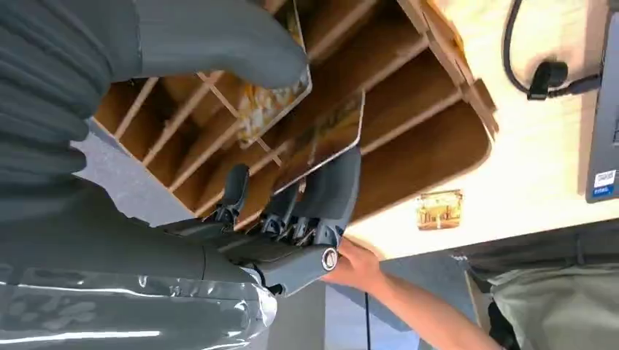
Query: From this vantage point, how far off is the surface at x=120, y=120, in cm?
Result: 23.6 centimeters
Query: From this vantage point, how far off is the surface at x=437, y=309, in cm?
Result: 52.9 centimeters
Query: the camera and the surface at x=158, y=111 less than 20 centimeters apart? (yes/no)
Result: no
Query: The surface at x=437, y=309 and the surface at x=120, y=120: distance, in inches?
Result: 21.0 inches
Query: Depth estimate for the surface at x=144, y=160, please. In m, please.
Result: 0.238 meters
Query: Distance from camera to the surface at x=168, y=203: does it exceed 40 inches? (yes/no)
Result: yes
